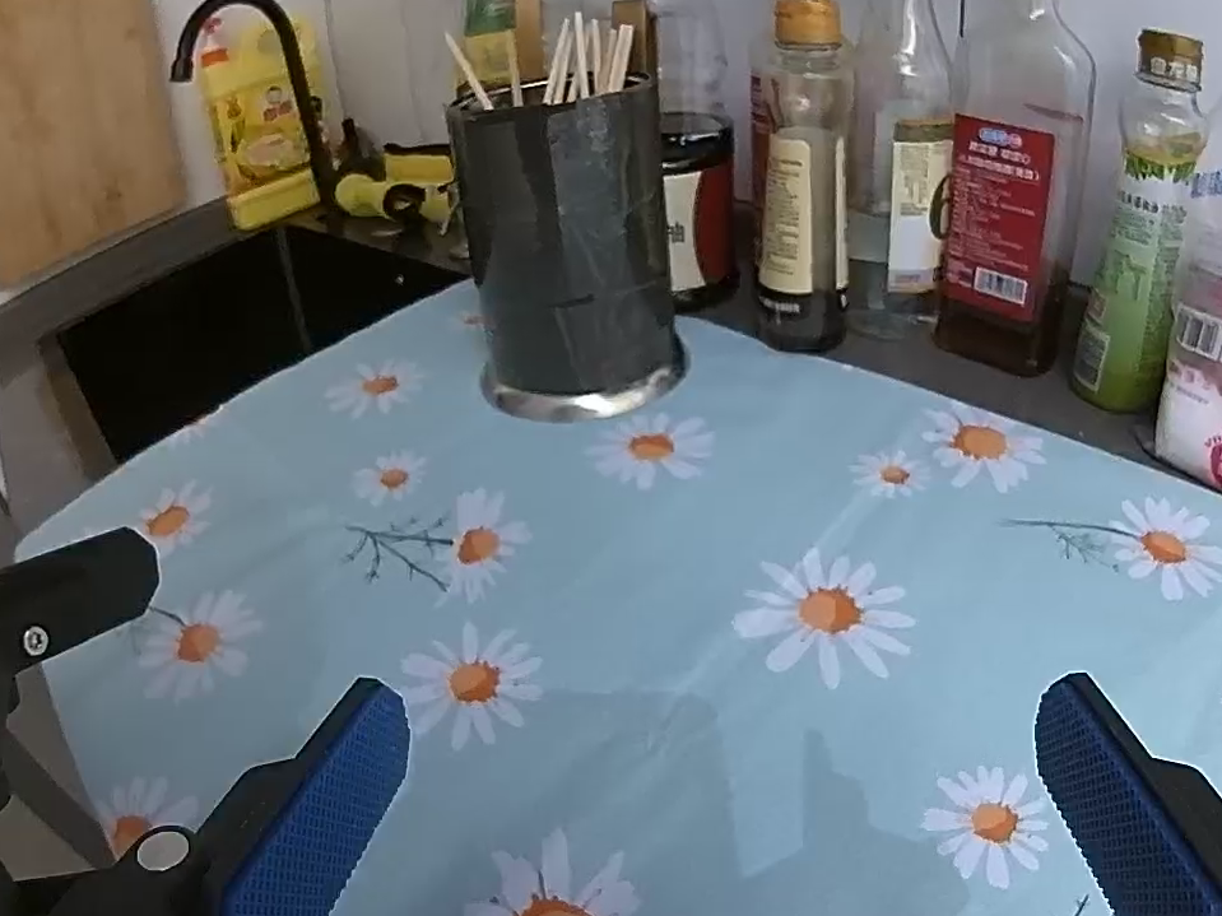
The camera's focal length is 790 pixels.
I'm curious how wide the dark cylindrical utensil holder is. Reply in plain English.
Around 99 mm across.
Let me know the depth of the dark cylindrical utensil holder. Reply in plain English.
Around 340 mm.
